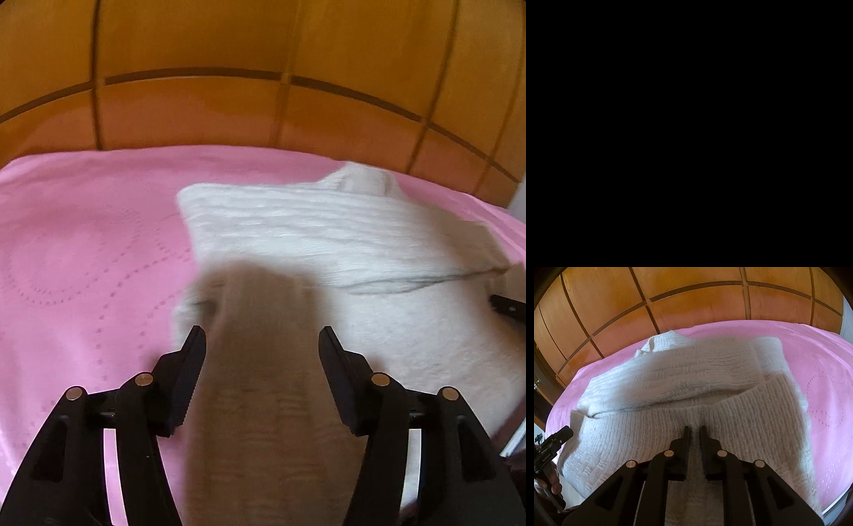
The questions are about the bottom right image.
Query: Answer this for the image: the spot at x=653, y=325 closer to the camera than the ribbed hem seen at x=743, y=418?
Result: No.
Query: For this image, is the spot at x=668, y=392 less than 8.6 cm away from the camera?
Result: No.
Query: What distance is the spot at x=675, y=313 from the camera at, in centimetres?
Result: 39.0 cm.
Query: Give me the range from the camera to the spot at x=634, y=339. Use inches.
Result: 18.6 in.
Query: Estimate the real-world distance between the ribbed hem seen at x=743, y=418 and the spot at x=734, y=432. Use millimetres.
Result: 16 mm.
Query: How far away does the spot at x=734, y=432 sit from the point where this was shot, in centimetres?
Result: 10.9 cm.
